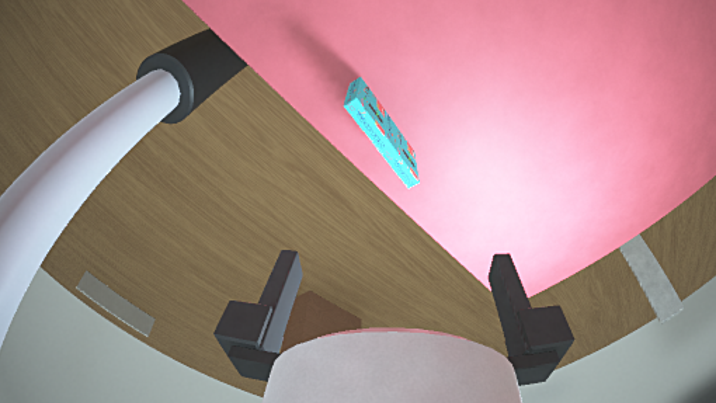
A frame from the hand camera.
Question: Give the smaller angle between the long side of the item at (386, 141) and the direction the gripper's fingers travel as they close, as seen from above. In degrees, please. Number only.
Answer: 57

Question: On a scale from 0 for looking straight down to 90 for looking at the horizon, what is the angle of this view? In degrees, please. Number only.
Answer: 40

